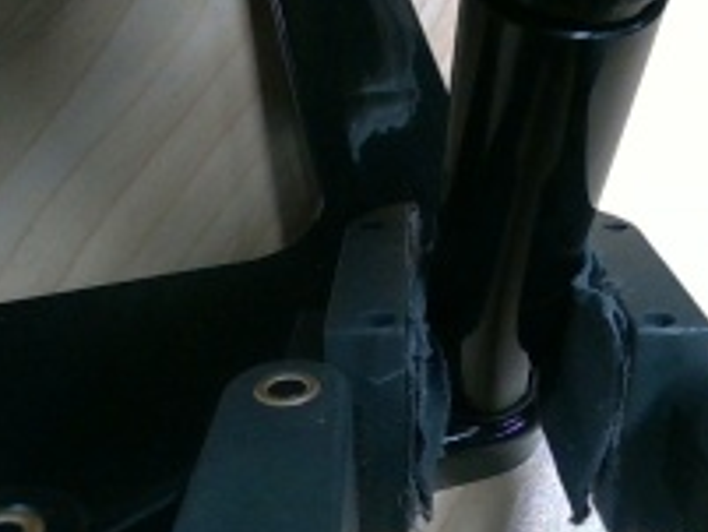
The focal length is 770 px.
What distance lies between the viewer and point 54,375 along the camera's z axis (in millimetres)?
106

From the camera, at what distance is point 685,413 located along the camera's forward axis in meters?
0.077

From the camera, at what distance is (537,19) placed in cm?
6.3

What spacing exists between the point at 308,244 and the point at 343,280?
37 millimetres

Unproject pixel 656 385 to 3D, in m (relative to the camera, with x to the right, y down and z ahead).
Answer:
(0.032, 0.013, 0.077)

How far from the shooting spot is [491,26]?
0.216 feet

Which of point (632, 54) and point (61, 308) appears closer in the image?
point (632, 54)

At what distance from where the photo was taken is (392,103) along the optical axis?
0.143m

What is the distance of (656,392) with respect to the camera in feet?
0.253

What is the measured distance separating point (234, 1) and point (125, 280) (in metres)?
0.078

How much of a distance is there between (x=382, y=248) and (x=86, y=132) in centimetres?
8.7

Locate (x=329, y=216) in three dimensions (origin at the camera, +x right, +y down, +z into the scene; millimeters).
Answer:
(-4, -8, 127)

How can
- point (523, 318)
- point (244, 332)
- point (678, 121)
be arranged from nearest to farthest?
point (523, 318) → point (244, 332) → point (678, 121)

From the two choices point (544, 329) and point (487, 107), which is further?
point (544, 329)

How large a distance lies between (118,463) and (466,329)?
0.046m

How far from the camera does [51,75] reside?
0.169 metres

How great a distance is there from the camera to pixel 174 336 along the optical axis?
0.110 metres

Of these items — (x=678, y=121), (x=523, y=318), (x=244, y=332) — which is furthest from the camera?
(x=678, y=121)

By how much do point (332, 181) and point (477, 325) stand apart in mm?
48

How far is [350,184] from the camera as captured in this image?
0.130 m

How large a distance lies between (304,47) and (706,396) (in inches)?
4.31

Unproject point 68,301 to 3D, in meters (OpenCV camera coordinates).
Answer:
(-0.044, 0.006, 0.123)

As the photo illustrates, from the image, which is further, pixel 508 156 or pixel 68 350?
pixel 68 350
